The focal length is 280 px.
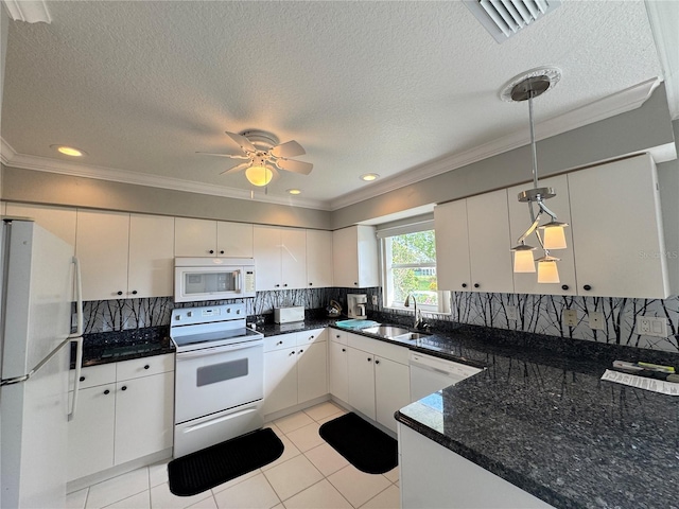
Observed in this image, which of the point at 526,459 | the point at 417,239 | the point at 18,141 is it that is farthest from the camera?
the point at 417,239

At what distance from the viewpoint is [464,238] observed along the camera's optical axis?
90.5 inches

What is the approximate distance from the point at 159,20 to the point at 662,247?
2.58 meters

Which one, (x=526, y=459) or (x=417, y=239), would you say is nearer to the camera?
(x=526, y=459)

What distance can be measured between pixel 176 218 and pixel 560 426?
316 centimetres

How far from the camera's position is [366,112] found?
5.43 feet

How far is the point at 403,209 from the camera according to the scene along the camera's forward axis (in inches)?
111

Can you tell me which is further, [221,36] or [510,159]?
[510,159]

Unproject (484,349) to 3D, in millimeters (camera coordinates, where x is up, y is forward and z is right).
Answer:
(-709, 2074, 1082)

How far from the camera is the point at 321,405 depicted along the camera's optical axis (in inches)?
124

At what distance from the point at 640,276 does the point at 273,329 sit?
2918mm

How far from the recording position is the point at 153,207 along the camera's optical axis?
104 inches

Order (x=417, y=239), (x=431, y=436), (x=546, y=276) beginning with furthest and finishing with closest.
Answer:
(x=417, y=239)
(x=546, y=276)
(x=431, y=436)

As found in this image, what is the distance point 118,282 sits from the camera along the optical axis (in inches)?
95.8

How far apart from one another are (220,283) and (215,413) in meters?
1.20

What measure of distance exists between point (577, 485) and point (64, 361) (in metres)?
2.23

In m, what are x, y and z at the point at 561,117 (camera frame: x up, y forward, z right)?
(0.84, 1.70, 1.36)

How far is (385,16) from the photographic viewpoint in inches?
40.6

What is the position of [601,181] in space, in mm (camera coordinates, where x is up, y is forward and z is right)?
(425, 1624, 1529)

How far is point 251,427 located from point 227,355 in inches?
29.2

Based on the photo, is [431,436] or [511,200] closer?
[431,436]

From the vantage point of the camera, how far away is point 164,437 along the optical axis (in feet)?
7.44

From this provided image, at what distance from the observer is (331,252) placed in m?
3.89
